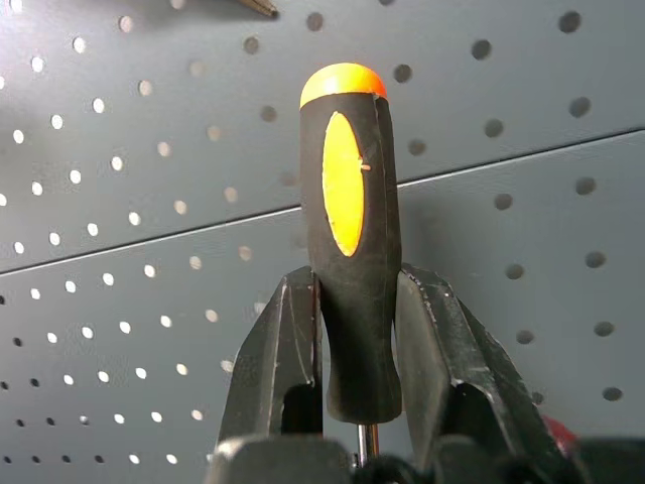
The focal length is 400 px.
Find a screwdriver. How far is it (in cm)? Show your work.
Location: (350, 204)
Endpoints: (312, 267), (400, 260)
Span in the image = sqrt((400 - 312)**2 + (267 - 260)**2) = 88 px
Real span ~ 2.0 cm
Depth = focal length * real span / span in the image = 400 * 2.0 / 88 = 9.1 cm
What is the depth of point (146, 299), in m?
0.182
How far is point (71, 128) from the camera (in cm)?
17.7
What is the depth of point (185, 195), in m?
0.169
